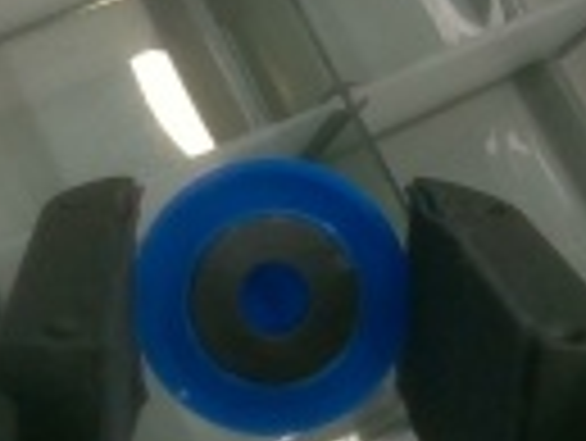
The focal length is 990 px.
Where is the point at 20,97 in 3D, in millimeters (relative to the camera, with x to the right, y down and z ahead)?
(-53, -24, 185)

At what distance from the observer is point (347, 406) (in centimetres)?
8.9

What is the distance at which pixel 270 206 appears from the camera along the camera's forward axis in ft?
0.29

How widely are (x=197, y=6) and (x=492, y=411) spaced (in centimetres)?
13.9

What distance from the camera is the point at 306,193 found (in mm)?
88

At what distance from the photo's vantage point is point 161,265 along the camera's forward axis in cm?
8.8

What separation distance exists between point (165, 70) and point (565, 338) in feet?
0.44

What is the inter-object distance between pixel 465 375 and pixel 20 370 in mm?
35

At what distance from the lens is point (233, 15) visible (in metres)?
0.19

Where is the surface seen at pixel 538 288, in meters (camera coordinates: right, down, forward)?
(0.018, 0.005, 0.077)

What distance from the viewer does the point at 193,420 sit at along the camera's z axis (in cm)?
18.0

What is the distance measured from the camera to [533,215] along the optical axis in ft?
0.67

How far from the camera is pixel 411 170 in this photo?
0.20 m

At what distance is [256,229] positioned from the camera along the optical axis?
87 mm

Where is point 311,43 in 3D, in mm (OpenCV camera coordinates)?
(2, -29, 160)
